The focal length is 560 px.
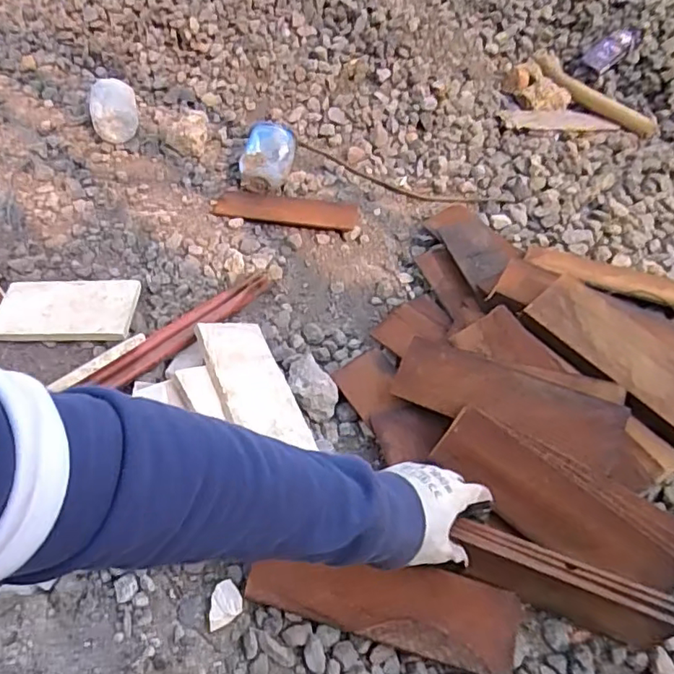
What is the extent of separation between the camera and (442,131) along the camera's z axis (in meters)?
1.090

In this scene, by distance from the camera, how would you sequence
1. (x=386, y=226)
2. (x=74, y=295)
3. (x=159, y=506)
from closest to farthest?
1. (x=159, y=506)
2. (x=74, y=295)
3. (x=386, y=226)

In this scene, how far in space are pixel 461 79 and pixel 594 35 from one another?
0.355 meters

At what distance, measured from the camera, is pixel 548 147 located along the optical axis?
106.3cm

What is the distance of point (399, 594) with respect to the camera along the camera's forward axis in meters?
0.574

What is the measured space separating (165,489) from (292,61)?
41.81 inches

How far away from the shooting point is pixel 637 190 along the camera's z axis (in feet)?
3.268

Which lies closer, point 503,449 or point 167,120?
point 503,449

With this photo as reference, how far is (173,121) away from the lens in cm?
104.4

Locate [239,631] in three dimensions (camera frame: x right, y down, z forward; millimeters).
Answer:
(-99, 289, 567)

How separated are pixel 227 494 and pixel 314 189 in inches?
29.30

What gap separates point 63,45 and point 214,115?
0.470m

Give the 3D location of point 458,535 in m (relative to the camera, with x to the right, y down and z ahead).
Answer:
(0.105, 0.177, 0.538)

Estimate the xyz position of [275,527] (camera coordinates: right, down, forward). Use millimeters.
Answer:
(-43, 126, 381)

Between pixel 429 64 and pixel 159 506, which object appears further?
pixel 429 64

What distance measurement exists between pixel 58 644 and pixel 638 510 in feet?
1.946

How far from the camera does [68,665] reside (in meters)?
0.540

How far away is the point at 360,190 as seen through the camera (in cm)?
101.6

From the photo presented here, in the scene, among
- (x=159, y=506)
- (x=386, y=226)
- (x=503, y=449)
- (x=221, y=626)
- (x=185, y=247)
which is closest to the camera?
(x=159, y=506)

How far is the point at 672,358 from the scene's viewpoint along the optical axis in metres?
0.698

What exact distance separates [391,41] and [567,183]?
1.472 feet

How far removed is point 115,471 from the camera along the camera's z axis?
296 millimetres
